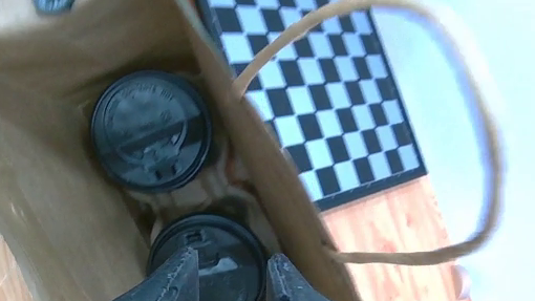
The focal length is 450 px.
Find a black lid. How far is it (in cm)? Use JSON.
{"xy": [150, 123], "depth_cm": 31.6}
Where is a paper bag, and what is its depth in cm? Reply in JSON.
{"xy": [7, 68], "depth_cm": 22.2}
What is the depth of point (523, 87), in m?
0.590
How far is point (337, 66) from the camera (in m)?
0.620
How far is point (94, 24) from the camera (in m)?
0.219
